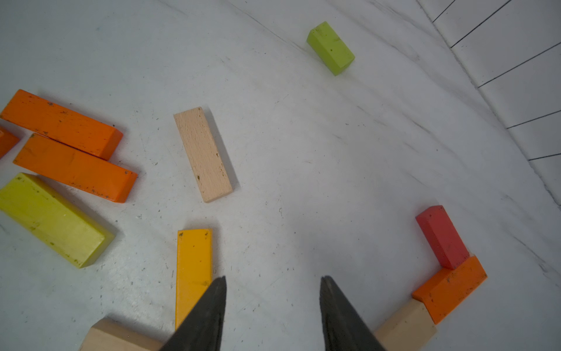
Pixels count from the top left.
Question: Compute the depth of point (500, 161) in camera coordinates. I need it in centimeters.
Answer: 28.0 cm

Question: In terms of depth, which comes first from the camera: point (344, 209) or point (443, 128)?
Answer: point (344, 209)

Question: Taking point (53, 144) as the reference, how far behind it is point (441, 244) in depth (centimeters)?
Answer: 4.8 cm

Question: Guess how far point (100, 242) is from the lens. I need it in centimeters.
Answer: 16.5 cm

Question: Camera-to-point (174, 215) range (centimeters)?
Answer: 19.2 cm

